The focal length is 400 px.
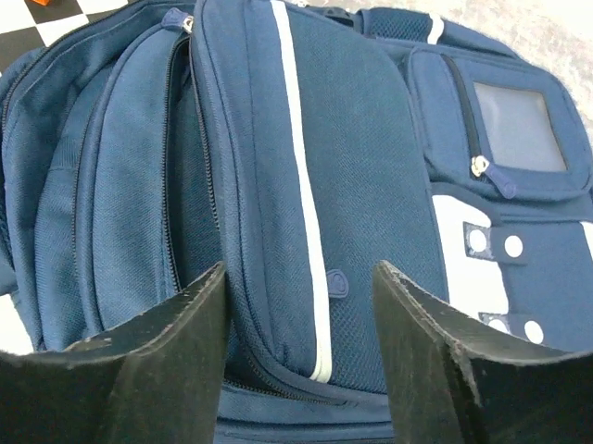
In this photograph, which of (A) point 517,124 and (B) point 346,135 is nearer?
(B) point 346,135

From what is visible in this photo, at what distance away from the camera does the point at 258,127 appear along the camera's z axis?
0.184 m

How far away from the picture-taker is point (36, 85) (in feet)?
0.710

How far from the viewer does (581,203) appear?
0.310 meters

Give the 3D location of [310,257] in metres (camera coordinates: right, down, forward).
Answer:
(0.006, 0.015, 0.172)

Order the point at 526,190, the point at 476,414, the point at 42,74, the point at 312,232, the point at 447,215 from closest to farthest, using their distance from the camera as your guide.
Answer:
the point at 476,414 → the point at 312,232 → the point at 42,74 → the point at 447,215 → the point at 526,190

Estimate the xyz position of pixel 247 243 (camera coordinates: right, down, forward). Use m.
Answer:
(-0.018, 0.008, 0.149)

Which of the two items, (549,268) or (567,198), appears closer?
(549,268)

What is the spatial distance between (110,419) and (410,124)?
24.7cm

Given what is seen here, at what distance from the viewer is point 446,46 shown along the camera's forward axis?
0.316m

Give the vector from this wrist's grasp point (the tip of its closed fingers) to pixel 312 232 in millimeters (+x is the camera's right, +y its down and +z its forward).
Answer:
(5, -13, 29)

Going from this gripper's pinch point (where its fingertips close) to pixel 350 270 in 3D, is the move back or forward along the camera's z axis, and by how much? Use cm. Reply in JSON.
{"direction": "forward", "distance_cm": 5.7}

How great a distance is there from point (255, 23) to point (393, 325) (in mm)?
173

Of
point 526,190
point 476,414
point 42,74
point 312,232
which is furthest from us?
point 526,190

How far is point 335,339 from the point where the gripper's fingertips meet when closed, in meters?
0.051

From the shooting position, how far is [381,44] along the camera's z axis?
0.970ft

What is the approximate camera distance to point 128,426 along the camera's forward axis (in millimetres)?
66

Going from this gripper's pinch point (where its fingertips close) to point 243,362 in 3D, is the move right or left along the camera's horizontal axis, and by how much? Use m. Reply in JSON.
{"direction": "left", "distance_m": 0.023}

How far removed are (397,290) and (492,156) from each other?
0.217 meters

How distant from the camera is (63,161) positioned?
0.214 m

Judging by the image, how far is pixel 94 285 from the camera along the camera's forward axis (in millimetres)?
182

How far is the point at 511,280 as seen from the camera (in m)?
0.262

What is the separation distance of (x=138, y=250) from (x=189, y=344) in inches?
3.88

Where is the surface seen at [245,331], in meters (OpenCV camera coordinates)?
(-0.018, 0.038, 0.140)

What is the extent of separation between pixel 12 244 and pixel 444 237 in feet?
0.786

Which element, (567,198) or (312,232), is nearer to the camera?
(312,232)

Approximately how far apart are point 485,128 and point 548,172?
65mm
